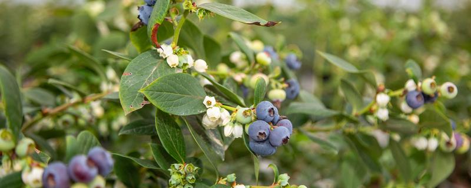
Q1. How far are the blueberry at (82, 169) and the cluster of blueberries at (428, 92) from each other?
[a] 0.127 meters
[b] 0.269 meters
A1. b

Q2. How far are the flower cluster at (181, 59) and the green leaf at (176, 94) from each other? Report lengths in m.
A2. 0.027 meters

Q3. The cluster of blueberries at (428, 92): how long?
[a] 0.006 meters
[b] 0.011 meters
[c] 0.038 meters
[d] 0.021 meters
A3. c

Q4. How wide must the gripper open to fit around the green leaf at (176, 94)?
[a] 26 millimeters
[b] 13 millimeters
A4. a

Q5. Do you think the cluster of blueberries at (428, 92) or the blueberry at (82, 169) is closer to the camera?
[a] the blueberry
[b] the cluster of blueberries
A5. a

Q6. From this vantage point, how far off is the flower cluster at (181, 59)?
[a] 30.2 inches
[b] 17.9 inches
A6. b

